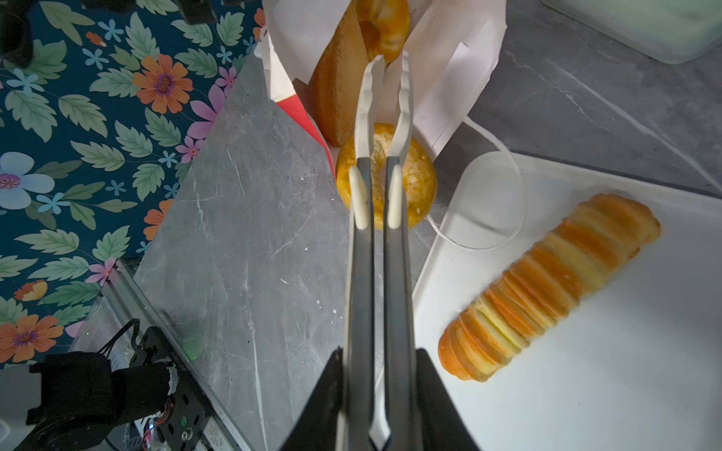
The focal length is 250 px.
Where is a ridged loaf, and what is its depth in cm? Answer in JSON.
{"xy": [547, 288], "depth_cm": 20.3}
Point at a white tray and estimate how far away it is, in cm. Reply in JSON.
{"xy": [586, 390], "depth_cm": 20.0}
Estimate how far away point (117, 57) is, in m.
0.450
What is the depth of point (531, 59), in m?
0.291
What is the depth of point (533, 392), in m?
0.213
